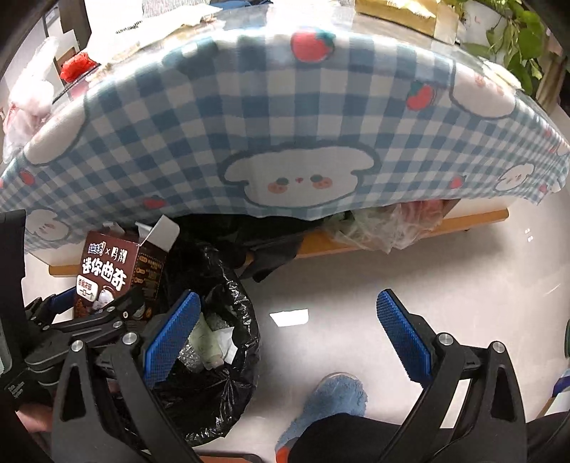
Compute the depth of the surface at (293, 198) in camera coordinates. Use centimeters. 19.2
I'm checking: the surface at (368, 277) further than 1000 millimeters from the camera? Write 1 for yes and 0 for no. 0
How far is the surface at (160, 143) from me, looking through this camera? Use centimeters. 11.9
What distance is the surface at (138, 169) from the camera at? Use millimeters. 132
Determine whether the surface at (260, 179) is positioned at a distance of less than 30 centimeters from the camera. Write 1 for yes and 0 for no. 1
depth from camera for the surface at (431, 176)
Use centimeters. 18.6
